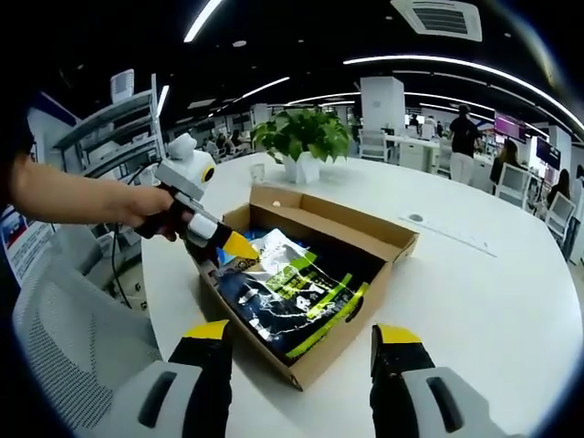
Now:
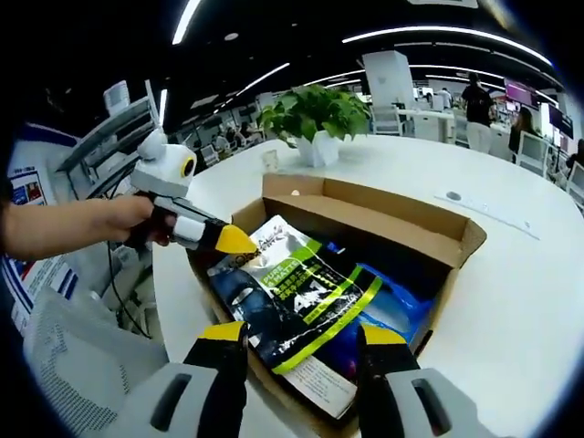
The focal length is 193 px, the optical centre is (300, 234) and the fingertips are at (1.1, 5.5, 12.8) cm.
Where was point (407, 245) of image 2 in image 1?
[359, 246]
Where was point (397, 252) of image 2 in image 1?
[353, 252]
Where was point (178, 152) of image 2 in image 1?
[203, 159]
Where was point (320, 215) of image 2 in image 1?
[294, 221]
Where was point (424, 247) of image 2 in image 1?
[373, 250]
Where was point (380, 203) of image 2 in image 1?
[346, 219]
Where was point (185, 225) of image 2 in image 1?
[200, 223]
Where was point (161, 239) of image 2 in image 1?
[169, 234]
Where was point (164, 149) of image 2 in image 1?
[192, 153]
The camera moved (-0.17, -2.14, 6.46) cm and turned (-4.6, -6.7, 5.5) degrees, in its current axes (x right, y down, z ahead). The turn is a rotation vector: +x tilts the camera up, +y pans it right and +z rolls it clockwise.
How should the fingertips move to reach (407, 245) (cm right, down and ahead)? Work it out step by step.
In image 1: (359, 246)
Lens distortion: too large to triangulate
Estimated depth: about 15.3 cm
Right of the camera: about 9.5 cm
Down from the camera: about 0.9 cm
From the fingertips = (right, down, depth) - fingertips = (9.5, 0.9, 15.3) - (1.1, 5.5, 12.8) = (8.4, -4.6, 2.5) cm
Would closing now pinch that exact spot? no
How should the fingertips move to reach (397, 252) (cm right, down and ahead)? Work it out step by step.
In image 1: (353, 252)
Lens distortion: too large to triangulate
Estimated depth: about 16.1 cm
Right of the camera: about 8.9 cm
Down from the camera: about 1.6 cm
From the fingertips = (right, down, depth) - fingertips = (8.9, 1.6, 16.1) - (1.1, 5.5, 12.8) = (7.8, -3.9, 3.3) cm
Would closing now pinch that exact spot? no
